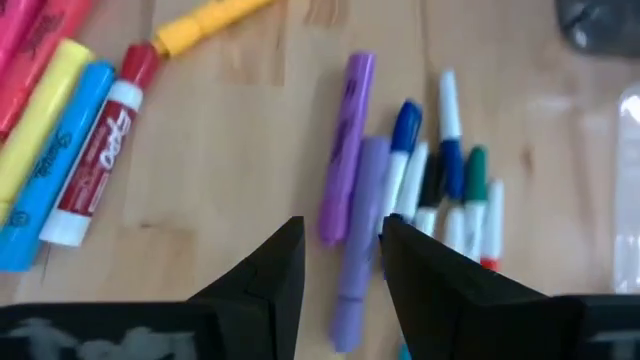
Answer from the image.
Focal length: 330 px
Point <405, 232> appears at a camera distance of 9 centimetres.
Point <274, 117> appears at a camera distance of 20 centimetres.
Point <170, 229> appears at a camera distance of 18 centimetres.
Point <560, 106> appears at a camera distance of 24 centimetres.
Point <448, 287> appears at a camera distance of 7 centimetres.
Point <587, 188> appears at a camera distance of 23 centimetres.
